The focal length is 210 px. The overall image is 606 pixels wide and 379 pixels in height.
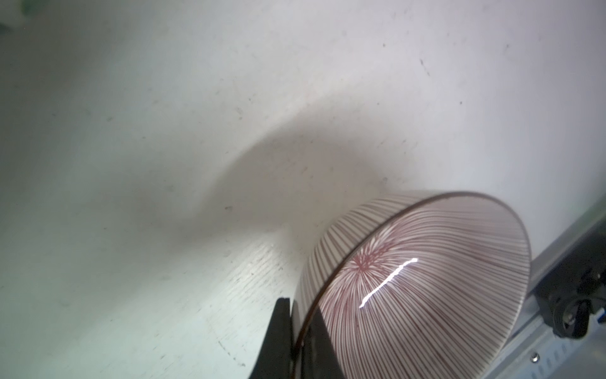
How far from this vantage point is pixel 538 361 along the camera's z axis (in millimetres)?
216

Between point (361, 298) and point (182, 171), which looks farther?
point (361, 298)

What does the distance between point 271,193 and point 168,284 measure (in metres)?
0.073

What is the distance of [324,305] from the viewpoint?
12.5 centimetres

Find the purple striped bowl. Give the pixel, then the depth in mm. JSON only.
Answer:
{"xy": [426, 279], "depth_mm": 129}

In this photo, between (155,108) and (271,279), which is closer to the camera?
(155,108)

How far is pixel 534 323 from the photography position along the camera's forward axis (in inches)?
8.02

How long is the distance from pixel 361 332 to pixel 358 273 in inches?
1.27

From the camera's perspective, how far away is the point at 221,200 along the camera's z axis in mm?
113

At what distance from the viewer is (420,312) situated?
0.128 m

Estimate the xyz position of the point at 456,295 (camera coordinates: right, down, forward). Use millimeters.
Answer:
(90, 58, 121)

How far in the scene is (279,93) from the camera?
4.18 inches

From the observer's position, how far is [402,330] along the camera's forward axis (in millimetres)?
127

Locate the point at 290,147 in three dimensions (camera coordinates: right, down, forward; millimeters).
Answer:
(-5, -19, 113)

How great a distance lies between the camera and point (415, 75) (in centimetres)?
12.0

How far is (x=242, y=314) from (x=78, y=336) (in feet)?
0.273

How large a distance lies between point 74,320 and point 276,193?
0.393 feet
